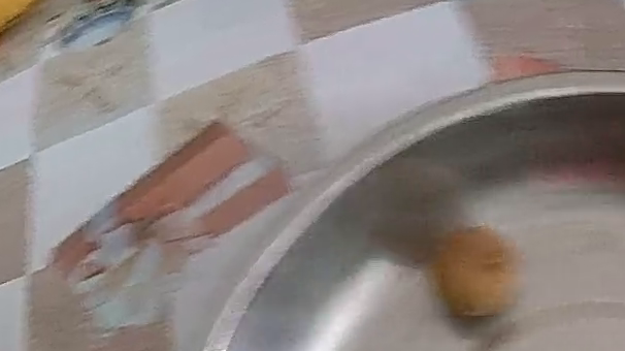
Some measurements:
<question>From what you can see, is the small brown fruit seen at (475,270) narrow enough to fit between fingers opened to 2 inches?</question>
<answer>yep</answer>
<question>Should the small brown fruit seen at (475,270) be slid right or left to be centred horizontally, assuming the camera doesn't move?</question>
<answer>left</answer>
